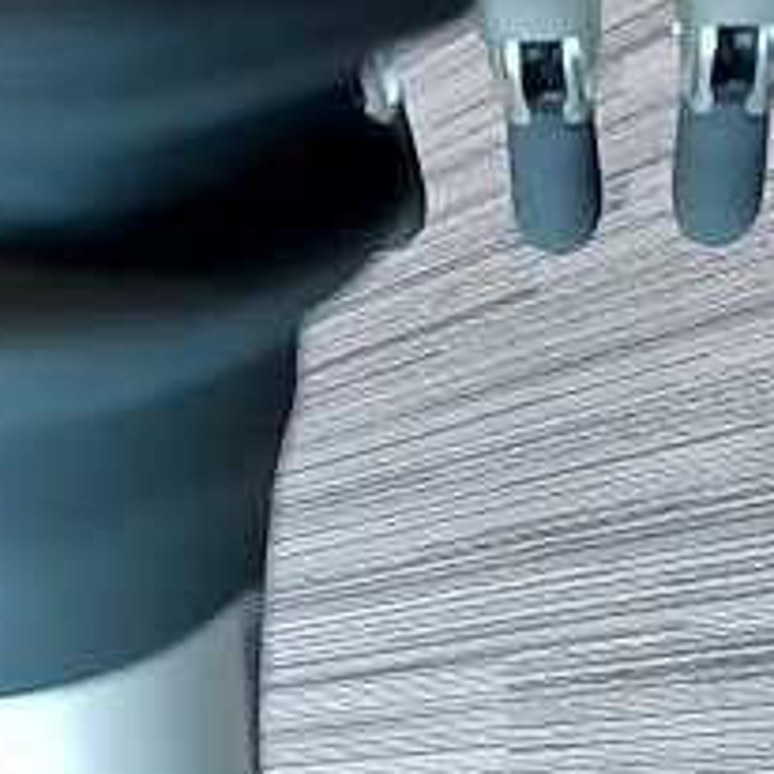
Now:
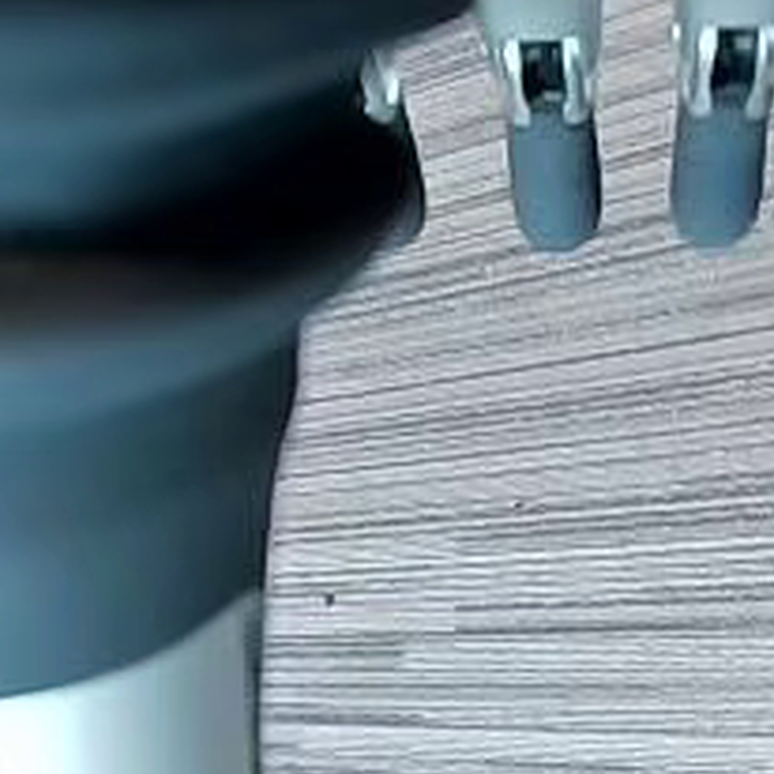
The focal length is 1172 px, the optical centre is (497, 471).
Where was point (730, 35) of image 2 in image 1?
on the gripper
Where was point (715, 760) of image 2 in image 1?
[437, 772]
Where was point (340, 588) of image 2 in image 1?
hidden
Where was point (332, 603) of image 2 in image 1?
hidden
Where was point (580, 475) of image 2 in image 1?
[345, 553]
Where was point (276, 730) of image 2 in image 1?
out of view
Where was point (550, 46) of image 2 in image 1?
on the gripper
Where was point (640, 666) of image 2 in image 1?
[387, 703]
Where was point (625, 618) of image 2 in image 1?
[376, 665]
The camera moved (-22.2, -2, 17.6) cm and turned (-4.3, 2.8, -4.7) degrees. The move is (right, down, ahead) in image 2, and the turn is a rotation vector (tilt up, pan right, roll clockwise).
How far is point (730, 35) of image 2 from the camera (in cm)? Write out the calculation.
In image 1: it moves with the camera, so can't triangulate
Depth by eye ≈ 14.3 cm
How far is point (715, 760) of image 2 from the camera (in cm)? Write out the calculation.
In image 1: (437, 772)
Lens distortion: small
Without the rotation = (437, 772) rotated by (4.3, -2.8, 4.7) degrees = (360, 673)
Disparity in x = 360 - 715 = -355 px
Pixels from centre = 360 - 497 = -137 px
Depth = (focal length * move right - pixels from centre * move ahead) / disparity = (1172 * (-22.2) - (-137) * 17.6) / (-355) = (-26018.4 - (-2411.2)) / (-355) = -23607.2 / (-355) = 66.5 cm
